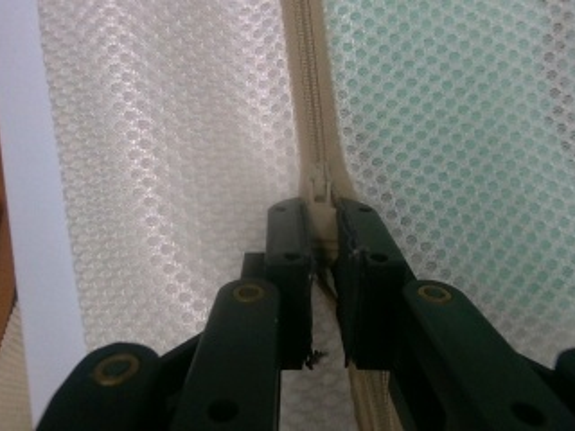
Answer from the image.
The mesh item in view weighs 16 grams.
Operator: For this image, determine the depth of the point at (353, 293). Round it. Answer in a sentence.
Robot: The z-distance from the camera to the point at (353, 293) is 8 cm.
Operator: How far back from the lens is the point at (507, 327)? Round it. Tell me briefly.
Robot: The depth of the point at (507, 327) is 12 cm.
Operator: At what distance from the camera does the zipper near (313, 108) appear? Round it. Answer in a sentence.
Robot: The image puts the zipper near (313, 108) at a depth of 10 cm.
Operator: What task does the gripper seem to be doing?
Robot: Moving a zipper's slider
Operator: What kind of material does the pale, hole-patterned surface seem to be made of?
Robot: Mesh fabric
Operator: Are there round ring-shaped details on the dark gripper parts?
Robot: Yes, there are
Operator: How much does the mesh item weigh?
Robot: 16 grams
